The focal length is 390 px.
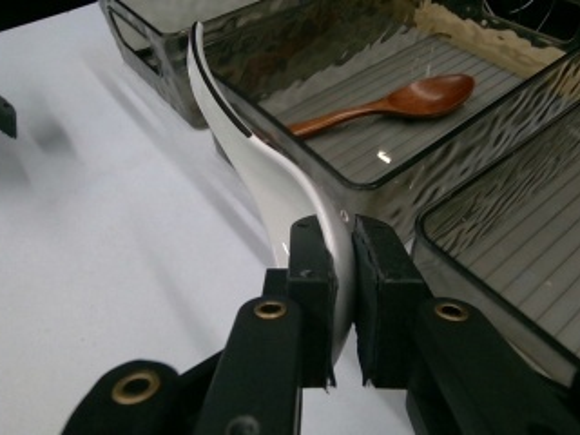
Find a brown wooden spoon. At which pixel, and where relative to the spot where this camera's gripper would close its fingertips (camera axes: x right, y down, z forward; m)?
(386, 104), offset (0.061, -0.093, 0.180)

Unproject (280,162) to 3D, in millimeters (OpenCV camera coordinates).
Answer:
(-3, -16, 114)

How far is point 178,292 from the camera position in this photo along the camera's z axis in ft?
0.725

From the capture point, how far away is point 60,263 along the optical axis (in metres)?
0.240

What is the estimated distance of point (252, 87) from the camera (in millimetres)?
299

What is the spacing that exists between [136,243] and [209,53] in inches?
5.32

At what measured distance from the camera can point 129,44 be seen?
339 millimetres

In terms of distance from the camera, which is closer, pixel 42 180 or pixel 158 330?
pixel 158 330

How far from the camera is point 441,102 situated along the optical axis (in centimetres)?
28.2

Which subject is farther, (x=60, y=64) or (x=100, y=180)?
(x=60, y=64)

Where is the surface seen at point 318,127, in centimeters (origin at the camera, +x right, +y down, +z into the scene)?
(2.1, -6.5, 28.7)

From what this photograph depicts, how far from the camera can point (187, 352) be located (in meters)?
0.199

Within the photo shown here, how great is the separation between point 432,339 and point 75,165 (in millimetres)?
301

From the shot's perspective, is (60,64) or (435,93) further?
(60,64)

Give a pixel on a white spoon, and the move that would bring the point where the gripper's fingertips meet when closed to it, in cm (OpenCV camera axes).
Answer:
(272, 178), offset (-1.6, -2.0, 0.6)

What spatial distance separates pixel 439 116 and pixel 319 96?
0.096 m

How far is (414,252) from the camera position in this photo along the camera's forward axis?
14.9 cm

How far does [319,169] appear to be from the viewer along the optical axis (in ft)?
0.565

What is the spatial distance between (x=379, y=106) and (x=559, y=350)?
21.5cm
